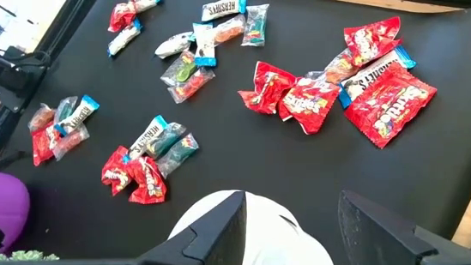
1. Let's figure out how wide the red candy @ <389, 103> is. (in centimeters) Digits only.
8.1
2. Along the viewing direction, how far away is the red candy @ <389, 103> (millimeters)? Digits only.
309
